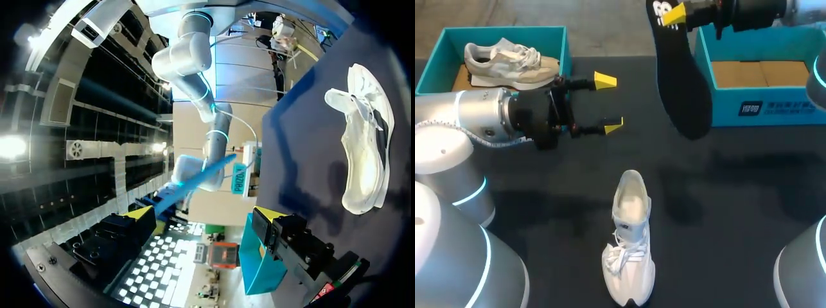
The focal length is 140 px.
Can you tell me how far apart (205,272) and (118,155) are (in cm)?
757.7

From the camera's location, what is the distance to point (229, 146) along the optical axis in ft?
7.26

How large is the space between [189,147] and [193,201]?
110.7 cm

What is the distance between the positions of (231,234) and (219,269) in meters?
2.22

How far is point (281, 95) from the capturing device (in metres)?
1.90

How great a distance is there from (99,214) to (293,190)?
656.2cm

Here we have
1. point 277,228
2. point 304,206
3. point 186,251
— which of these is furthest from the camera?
point 186,251

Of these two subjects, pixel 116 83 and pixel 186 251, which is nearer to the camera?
pixel 116 83

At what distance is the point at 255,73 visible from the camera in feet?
6.47

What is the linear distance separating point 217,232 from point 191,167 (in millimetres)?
6518

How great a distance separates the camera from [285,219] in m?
0.07

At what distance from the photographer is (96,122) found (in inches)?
148.13

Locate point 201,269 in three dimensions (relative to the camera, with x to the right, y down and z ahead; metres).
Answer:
(-0.167, 6.333, 5.692)

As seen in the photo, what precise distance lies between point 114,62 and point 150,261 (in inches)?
402.03

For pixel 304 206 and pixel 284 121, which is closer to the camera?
pixel 304 206

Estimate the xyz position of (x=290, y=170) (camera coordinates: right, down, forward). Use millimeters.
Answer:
(385, 62, 522)

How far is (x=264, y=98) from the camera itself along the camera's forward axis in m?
1.97

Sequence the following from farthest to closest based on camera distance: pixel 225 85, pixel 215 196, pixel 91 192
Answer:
pixel 91 192, pixel 215 196, pixel 225 85

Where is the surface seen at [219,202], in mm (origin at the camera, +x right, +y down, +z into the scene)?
(308, 890, 2559)

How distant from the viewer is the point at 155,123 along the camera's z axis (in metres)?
7.13

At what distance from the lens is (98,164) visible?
13.771 feet

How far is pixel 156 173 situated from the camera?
795.5cm

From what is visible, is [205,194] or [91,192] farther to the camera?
[91,192]
